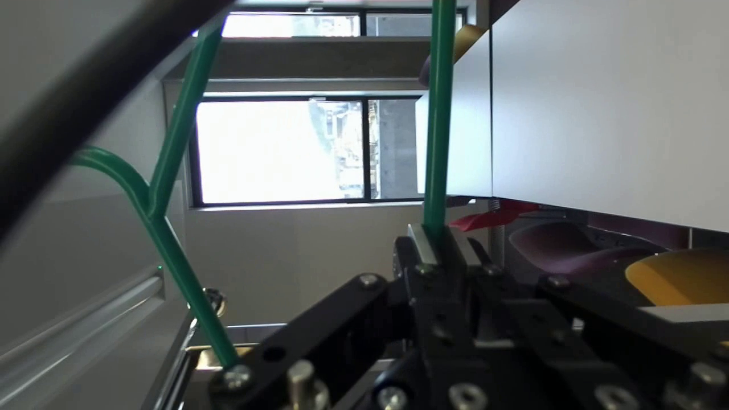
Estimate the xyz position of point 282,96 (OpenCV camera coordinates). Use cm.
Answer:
(-61.6, -87.9, 317.1)

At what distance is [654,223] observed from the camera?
1168mm

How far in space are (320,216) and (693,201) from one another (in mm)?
2528

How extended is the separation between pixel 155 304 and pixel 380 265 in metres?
1.715

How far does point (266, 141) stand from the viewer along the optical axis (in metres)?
3.296

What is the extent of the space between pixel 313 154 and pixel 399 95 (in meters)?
0.867

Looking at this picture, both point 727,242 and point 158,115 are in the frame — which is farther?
point 158,115

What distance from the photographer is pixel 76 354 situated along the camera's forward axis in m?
1.418

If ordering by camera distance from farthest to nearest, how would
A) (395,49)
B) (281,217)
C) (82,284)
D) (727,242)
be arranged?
(281,217), (395,49), (82,284), (727,242)

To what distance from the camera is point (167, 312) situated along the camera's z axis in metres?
2.096

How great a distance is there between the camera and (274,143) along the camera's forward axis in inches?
129.96

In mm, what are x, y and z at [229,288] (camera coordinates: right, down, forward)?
(-1051, 683, 3169)

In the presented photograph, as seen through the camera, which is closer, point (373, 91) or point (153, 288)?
point (153, 288)

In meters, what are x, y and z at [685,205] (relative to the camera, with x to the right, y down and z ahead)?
(0.678, 0.002, 0.809)

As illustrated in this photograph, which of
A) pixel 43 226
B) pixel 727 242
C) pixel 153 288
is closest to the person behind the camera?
pixel 727 242

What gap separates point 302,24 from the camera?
315.7cm

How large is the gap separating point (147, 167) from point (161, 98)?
67.5 centimetres

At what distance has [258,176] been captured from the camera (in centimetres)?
333.5

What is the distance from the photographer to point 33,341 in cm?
124.3

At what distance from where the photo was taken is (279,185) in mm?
3351

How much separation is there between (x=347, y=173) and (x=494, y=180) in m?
1.767

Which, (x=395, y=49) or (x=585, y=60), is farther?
(x=395, y=49)

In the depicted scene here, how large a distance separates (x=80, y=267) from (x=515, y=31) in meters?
1.913
